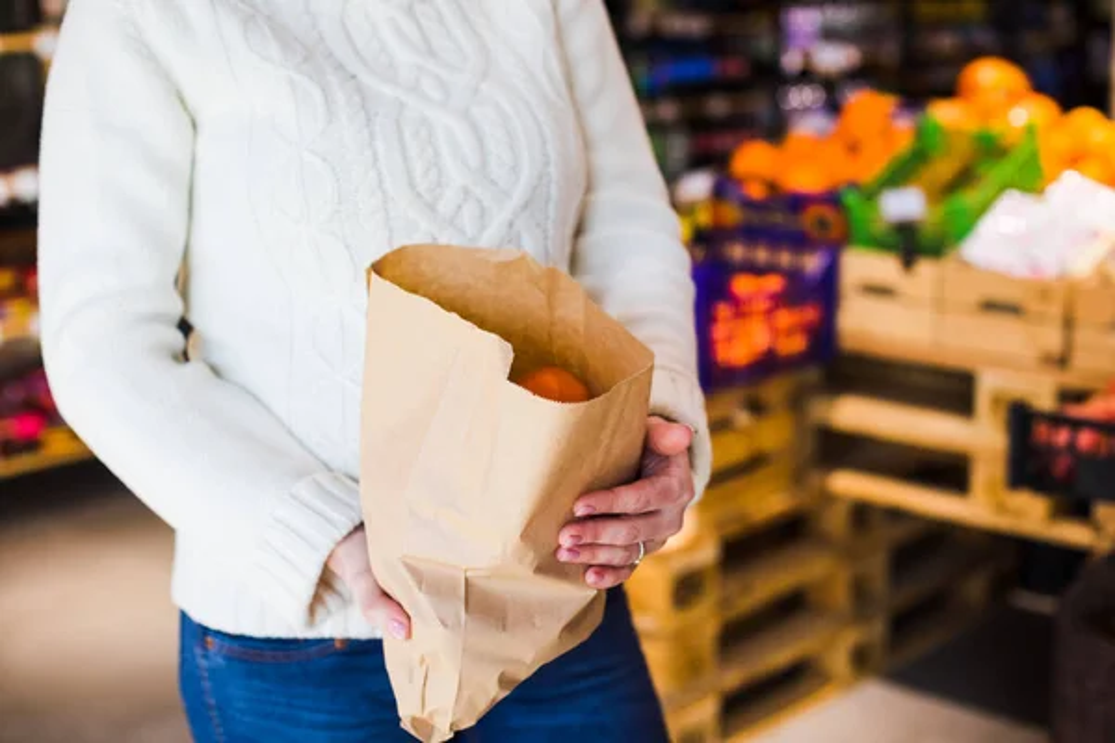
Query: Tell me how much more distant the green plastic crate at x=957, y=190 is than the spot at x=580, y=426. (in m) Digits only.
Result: 1.79
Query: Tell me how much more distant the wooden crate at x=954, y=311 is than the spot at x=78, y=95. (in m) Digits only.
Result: 1.35
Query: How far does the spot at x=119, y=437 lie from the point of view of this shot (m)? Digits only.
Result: 2.17
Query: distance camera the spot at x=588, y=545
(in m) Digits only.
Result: 2.10
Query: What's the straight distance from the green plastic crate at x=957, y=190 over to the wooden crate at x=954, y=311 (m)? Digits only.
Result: 0.35
